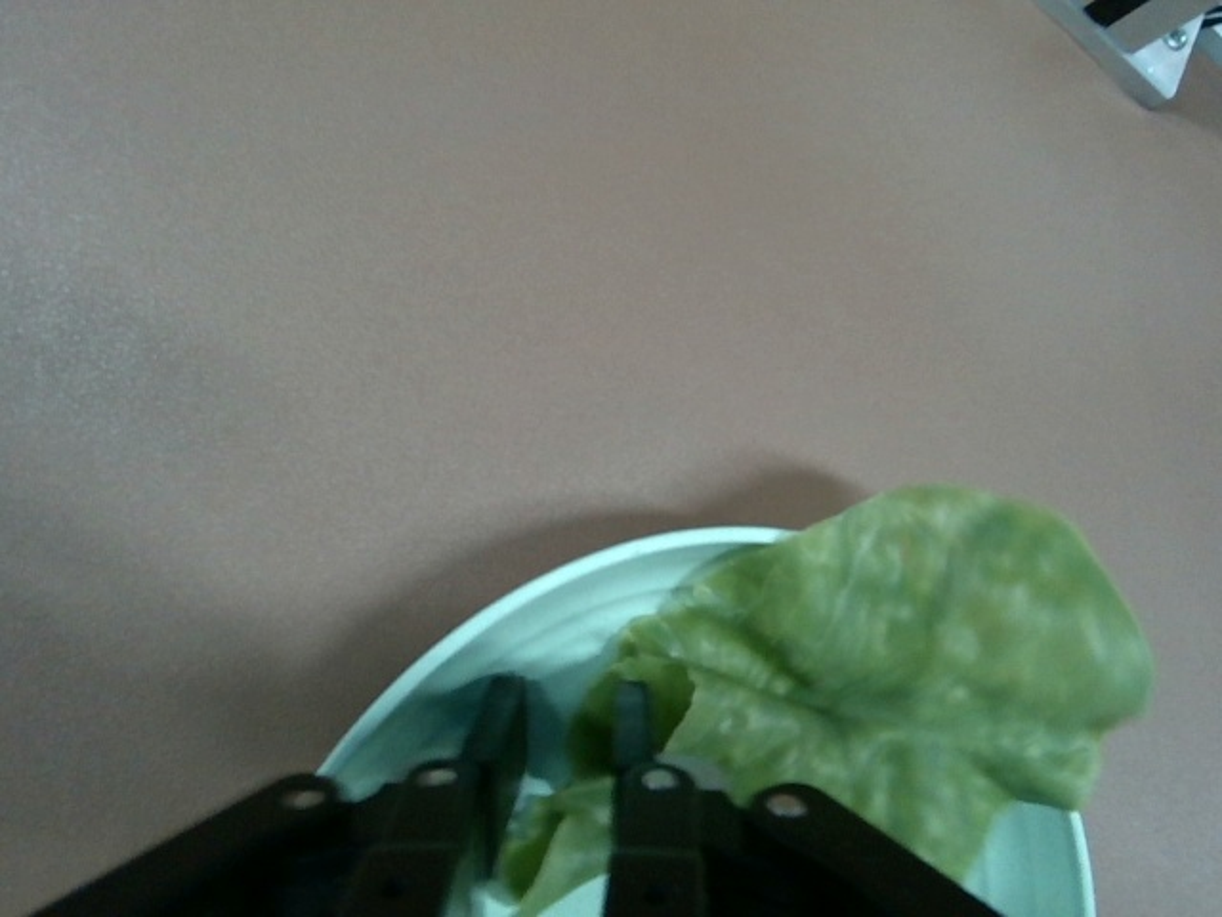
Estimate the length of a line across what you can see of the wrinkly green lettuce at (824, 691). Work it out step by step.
True size ≈ 12.1 cm
Opposite edges: (579, 712), (1152, 664)
Apparent size = √((1152 - 579)² + (712 - 664)²) = 575 px
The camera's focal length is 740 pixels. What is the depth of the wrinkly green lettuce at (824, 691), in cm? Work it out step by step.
Distance from the camera = focal length · true size / apparent size = 740 · 12.1 / 575 = 15.6 cm
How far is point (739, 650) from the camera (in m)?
0.15
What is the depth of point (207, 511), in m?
0.14
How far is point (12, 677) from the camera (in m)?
0.13
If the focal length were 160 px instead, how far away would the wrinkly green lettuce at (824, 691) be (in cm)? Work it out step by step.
Distance from the camera = focal length · true size / apparent size = 160 · 12.1 / 575 = 3.4 cm
